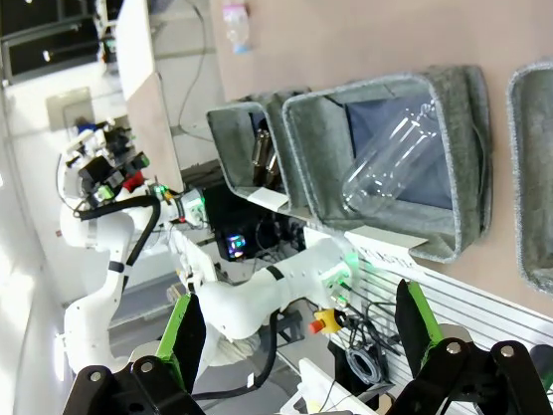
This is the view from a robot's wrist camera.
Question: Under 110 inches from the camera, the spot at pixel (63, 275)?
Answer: no

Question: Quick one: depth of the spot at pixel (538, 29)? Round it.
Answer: Maybe 28 centimetres.

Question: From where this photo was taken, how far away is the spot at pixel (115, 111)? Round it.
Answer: It's about 476 centimetres away.

